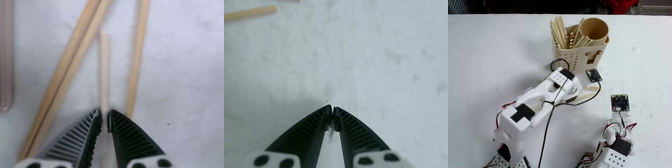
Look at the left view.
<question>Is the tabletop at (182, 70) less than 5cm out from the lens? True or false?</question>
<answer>False.</answer>
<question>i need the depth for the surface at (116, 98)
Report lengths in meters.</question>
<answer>0.122m.</answer>
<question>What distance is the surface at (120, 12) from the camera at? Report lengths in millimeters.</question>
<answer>99mm.</answer>
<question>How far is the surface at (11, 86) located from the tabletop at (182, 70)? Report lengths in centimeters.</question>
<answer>12.2cm.</answer>
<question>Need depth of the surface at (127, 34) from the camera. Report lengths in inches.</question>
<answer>4.1in.</answer>
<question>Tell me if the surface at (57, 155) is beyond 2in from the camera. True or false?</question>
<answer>True.</answer>
